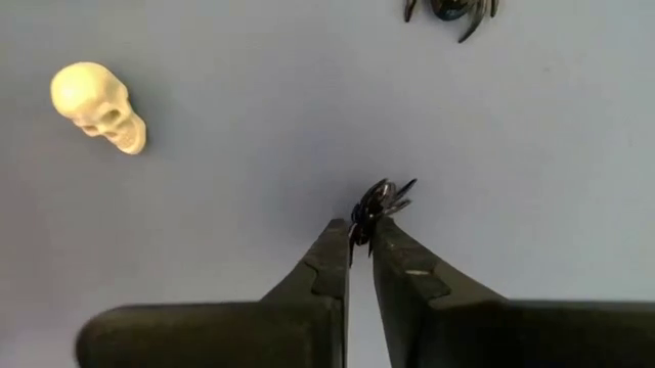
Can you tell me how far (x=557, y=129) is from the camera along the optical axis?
0.105m

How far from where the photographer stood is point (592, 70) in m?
0.100

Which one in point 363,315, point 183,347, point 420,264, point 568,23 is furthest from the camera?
point 363,315

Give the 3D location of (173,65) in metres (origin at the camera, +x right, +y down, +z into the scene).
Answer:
(-0.042, -0.032, 0.090)

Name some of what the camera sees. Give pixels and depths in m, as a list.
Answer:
- black spider (380, 200): 0.104 m

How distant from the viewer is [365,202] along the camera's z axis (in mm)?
105

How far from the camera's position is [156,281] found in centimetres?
11.2

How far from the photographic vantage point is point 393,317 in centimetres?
7.9

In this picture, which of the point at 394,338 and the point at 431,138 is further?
the point at 431,138

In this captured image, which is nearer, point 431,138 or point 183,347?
point 183,347

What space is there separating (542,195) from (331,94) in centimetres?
8.1

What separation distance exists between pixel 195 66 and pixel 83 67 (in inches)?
1.03

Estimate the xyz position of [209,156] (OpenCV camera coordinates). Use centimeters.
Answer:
(-3.5, -0.8, 9.9)

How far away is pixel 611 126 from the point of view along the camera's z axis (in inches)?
4.18

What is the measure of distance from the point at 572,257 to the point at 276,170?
11.3 cm

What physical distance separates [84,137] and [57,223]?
30 millimetres

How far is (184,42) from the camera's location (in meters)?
0.088

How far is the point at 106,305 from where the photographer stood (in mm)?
113
